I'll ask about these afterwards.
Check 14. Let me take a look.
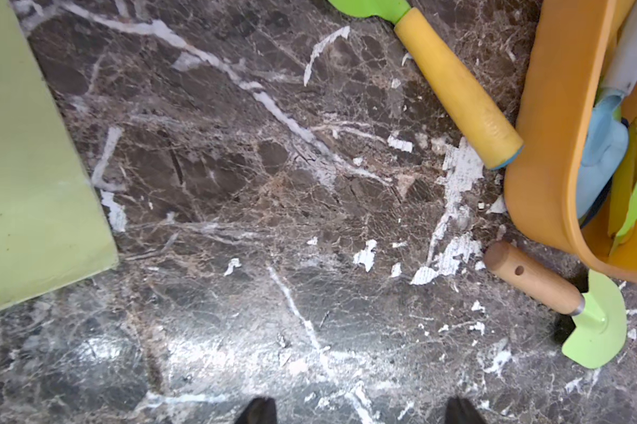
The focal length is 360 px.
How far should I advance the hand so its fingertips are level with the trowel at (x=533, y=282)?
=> 14.3cm
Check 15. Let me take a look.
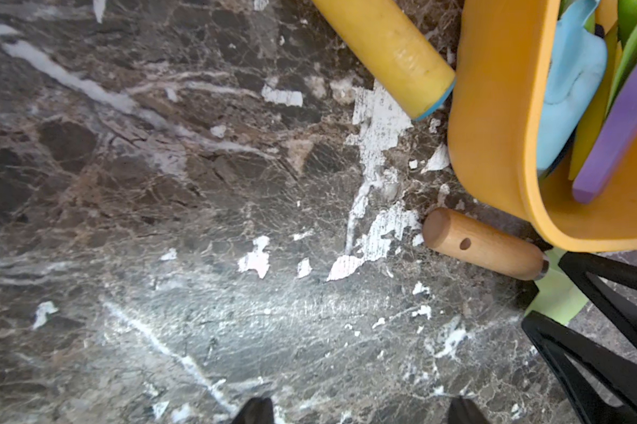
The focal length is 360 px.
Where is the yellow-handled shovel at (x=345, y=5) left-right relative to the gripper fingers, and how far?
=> 0.5cm left
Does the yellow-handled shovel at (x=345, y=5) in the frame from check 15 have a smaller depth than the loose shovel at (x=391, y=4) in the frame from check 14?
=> yes
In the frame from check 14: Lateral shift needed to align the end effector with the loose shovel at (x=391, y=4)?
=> 1.9cm right
